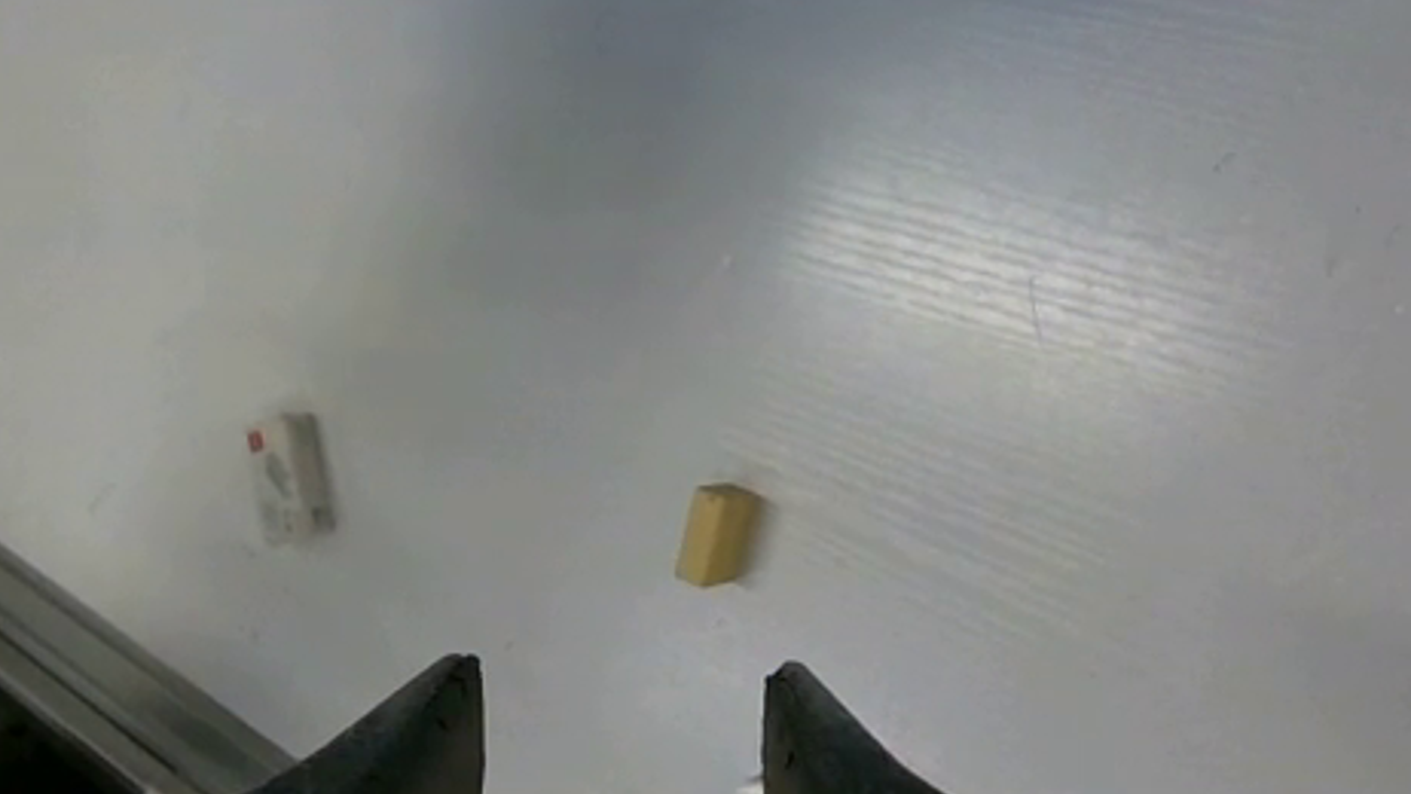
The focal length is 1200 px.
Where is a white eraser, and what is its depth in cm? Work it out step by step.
Location: (288, 471)
Edges: (280, 413), (301, 542)
Size in the image = √((301 − 280)² + (542 − 413)²) = 131 px
Real size ≈ 5.7 cm
Distance from the camera = focal length × real size ÷ size in the image = 1200 × 5.7 ÷ 131 = 52.2 cm
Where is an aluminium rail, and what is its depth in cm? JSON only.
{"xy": [215, 731], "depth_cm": 59.8}
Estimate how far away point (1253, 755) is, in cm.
32.8
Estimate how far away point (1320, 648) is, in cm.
31.6
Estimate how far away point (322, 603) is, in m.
0.541
